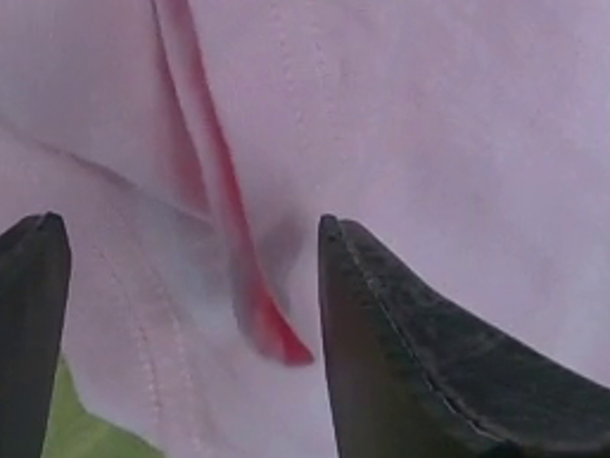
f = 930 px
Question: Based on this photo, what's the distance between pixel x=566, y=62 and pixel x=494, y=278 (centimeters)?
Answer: I get 4.8 centimeters.

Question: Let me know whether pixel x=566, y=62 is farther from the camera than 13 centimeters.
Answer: yes

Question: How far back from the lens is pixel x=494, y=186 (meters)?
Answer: The camera is 0.189 meters from pixel x=494, y=186.

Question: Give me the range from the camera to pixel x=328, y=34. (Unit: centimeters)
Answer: Maybe 17.1 centimeters.

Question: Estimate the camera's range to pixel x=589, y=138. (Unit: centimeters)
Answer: The depth is 18.7 centimeters.

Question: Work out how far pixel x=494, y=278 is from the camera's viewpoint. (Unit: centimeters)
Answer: Pixel x=494, y=278 sits about 19.9 centimeters away.

